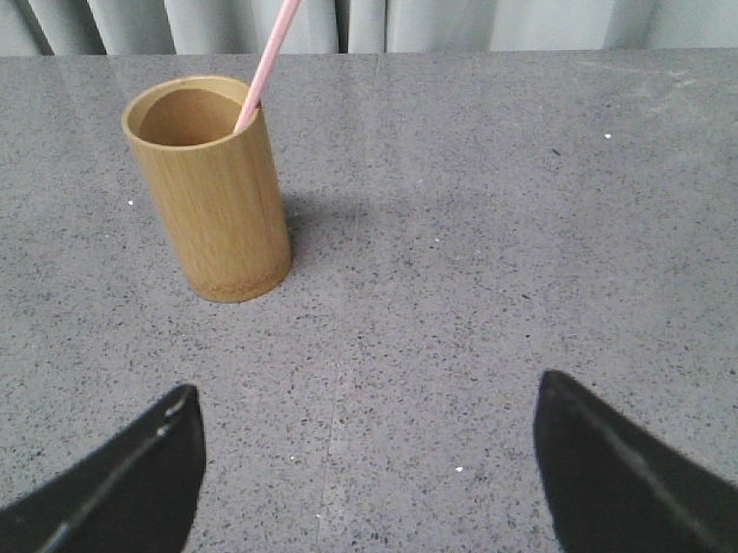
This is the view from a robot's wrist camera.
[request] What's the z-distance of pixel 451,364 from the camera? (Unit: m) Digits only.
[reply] 0.37
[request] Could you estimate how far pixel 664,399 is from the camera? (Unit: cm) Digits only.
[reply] 34
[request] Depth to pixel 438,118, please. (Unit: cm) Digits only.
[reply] 56
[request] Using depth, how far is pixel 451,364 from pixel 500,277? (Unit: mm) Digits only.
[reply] 84
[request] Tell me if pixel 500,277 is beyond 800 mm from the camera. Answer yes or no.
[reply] No
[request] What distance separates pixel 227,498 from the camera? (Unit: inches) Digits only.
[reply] 12
